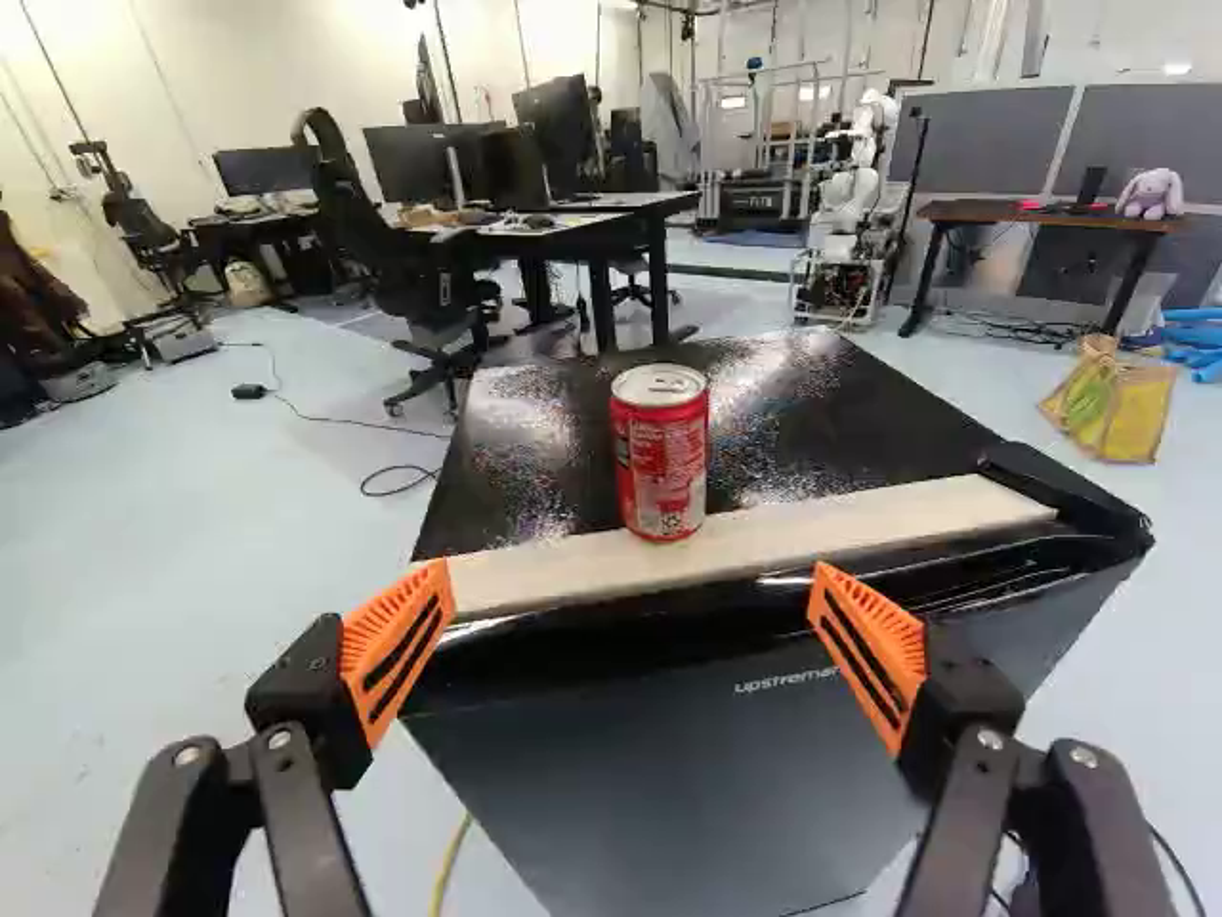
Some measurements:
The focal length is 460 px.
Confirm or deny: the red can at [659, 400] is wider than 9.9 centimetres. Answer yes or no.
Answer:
No
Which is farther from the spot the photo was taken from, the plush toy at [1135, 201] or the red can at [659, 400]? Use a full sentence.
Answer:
In terms of distance to the camera, between the plush toy at [1135, 201] and the red can at [659, 400] the larger belongs to the plush toy.
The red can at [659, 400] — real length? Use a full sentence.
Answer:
Physically, the red can at [659, 400] is about 11.0 centimetres in length.
